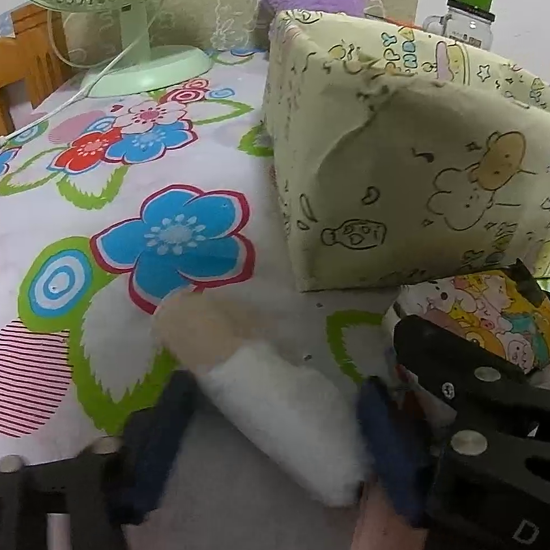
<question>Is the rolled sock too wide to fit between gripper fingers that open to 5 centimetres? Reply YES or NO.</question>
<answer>NO</answer>
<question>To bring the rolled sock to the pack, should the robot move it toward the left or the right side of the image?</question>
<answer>Right</answer>
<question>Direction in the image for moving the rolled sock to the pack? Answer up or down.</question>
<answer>Up</answer>
